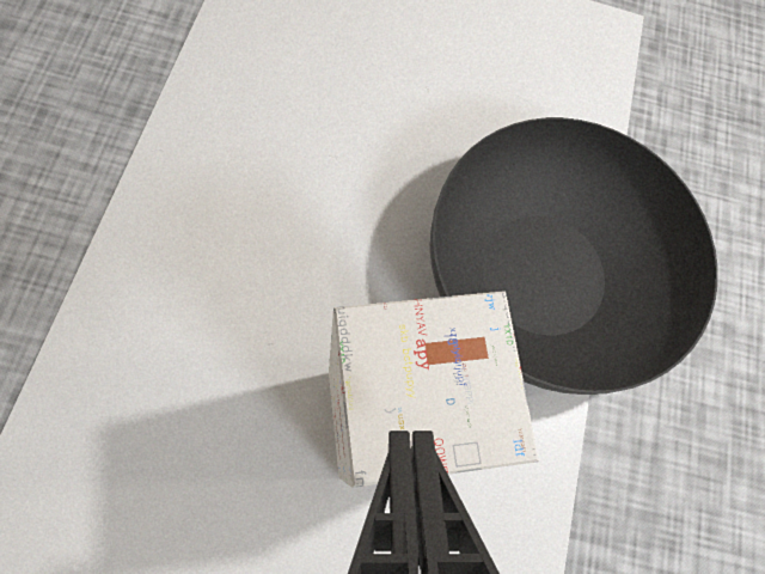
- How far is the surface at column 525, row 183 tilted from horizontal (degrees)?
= 34
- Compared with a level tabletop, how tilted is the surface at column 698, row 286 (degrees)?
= 80
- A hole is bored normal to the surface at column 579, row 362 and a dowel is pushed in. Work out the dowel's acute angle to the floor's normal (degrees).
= 34
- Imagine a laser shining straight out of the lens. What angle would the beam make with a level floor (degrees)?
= 72
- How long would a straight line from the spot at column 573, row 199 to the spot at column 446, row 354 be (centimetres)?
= 20.2
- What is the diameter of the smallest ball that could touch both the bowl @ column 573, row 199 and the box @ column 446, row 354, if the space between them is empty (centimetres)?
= 1.1
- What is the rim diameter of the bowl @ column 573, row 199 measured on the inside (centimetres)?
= 14.6
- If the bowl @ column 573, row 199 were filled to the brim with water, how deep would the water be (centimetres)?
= 4.5
